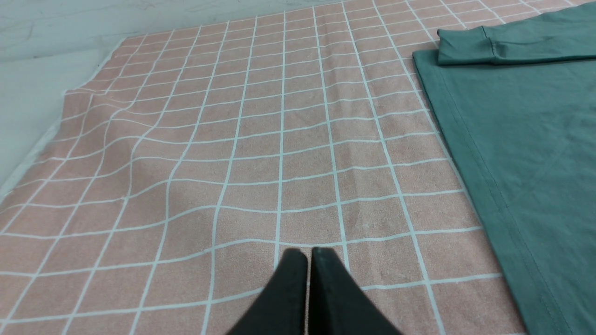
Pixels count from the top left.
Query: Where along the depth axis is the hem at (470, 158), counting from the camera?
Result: About 34.3 cm from the camera.
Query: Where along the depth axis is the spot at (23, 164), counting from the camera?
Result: About 44.6 cm from the camera.
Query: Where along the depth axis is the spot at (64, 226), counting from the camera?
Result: About 35.7 cm from the camera.
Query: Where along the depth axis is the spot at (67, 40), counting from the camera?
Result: About 72.3 cm from the camera.
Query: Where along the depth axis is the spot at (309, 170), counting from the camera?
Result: About 36.6 cm from the camera.
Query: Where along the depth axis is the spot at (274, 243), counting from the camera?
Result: About 30.2 cm from the camera.
